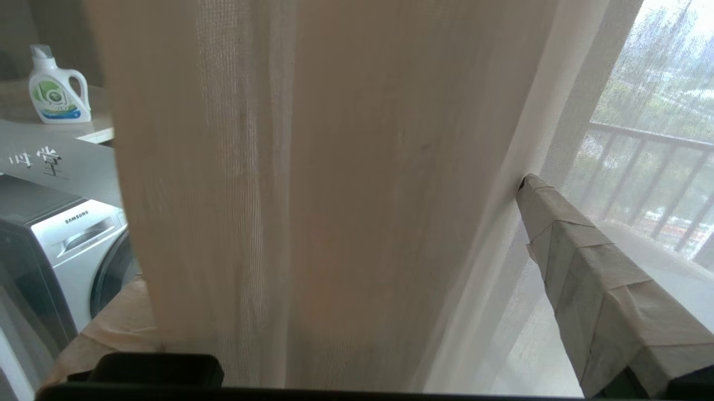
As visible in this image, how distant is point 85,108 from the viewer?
125.6cm

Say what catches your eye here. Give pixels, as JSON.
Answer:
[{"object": "detergent bottle", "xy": [56, 89]}]
